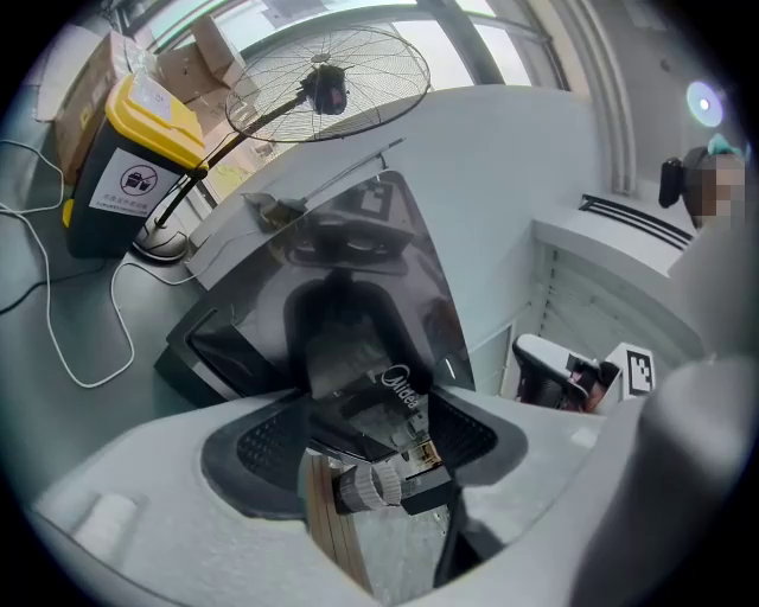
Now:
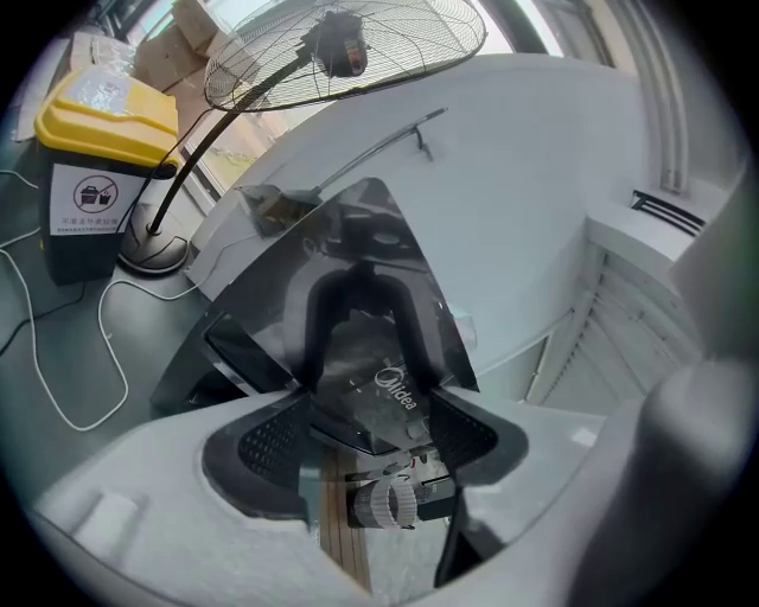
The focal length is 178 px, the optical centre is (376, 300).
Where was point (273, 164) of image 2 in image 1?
[268, 177]
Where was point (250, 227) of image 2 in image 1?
[252, 224]
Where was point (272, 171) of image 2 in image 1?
[267, 183]
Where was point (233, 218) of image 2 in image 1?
[237, 217]
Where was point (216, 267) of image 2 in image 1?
[216, 258]
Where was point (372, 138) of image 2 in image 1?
[347, 160]
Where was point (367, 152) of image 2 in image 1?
[342, 171]
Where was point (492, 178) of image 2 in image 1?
[442, 190]
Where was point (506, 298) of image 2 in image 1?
[464, 290]
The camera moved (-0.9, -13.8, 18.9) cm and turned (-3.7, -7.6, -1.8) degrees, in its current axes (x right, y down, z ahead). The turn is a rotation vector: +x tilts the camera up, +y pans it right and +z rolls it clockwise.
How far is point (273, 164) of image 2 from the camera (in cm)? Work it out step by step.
Match in image 1: (268, 177)
Lens distortion: too large to triangulate
Depth ≈ 57.0 cm
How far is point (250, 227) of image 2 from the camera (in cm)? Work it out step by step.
Match in image 1: (252, 224)
Lens distortion: too large to triangulate
Depth ≈ 52.3 cm
